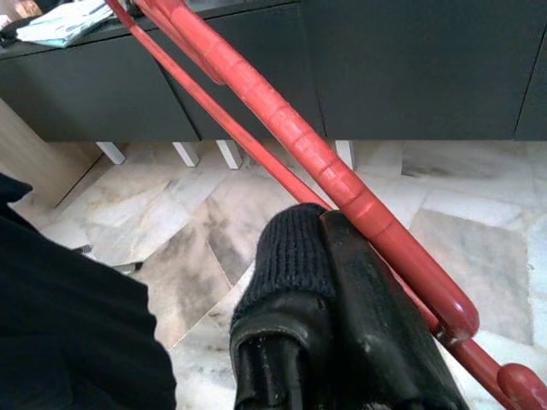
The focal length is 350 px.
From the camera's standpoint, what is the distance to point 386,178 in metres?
0.96

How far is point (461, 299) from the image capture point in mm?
77

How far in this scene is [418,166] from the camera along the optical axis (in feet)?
3.13

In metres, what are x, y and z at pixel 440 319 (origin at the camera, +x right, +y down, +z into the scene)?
(0.040, 0.029, 0.081)

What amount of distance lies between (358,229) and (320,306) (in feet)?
0.08

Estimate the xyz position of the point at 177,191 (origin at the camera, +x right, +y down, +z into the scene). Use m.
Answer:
(-0.334, -0.027, 1.203)

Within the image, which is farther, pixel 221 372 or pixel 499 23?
pixel 221 372

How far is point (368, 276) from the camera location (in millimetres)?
62

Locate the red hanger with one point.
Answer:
(282, 129)

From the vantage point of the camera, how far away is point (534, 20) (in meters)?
0.50

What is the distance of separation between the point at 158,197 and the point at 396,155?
0.80 metres

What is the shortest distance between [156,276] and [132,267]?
0.09 m

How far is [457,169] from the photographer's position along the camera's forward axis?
2.977ft

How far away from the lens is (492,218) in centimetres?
79.8

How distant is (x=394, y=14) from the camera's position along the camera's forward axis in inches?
21.98

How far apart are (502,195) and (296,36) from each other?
0.62m

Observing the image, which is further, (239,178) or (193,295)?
(239,178)
